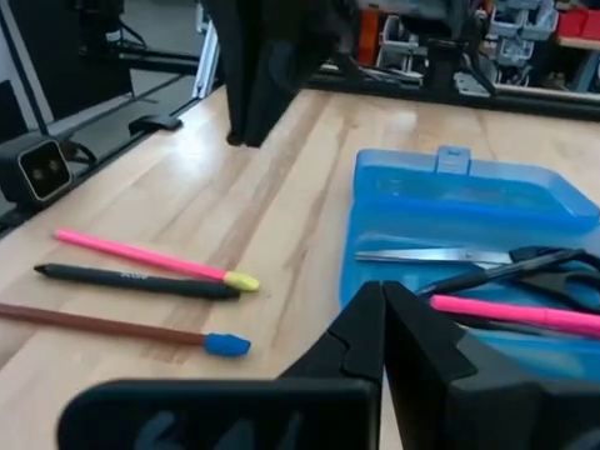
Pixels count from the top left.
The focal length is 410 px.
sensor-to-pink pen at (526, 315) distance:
24.4 cm
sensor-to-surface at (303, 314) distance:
26.8 cm
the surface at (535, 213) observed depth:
31.1 cm
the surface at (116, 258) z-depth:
31.4 cm
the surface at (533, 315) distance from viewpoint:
24.4 cm
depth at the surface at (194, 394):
3.6 cm
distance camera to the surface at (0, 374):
23.4 cm
